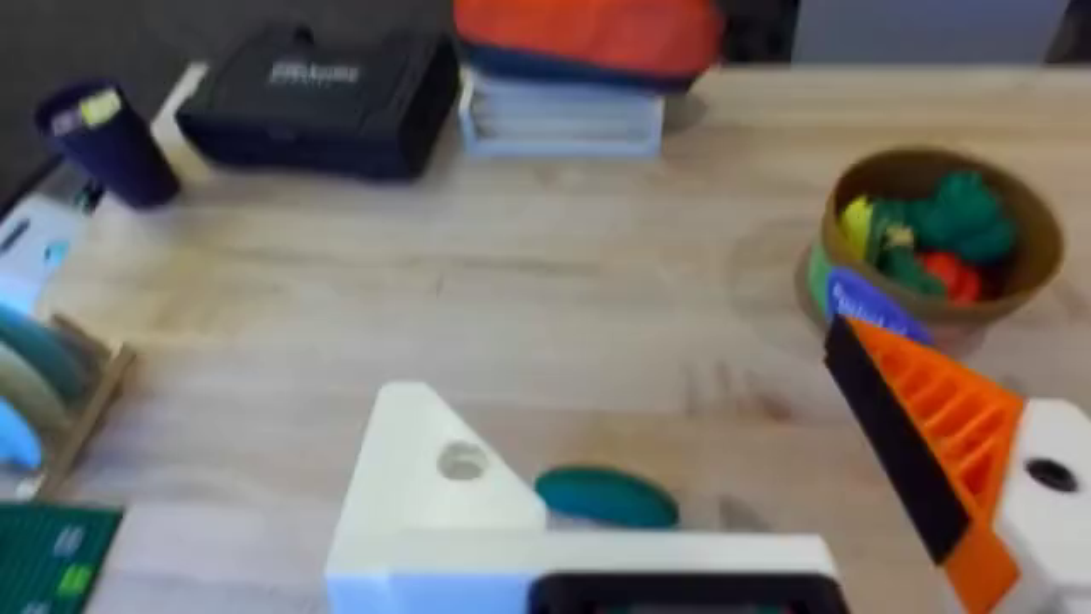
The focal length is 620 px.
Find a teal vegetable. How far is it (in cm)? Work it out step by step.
Pixel: (606, 497)
Edge pixels: (534, 484), (677, 508)
Apparent size = sqrt((677 - 534)^2 + (508 - 484)^2) = 145 px
True size: about 9.0 cm
Distance from the camera = focal length * true size / apparent size = 620 * 9.0 / 145 = 38.5 cm
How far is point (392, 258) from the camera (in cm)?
53.3
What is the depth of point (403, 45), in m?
0.609
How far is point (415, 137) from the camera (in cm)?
57.0
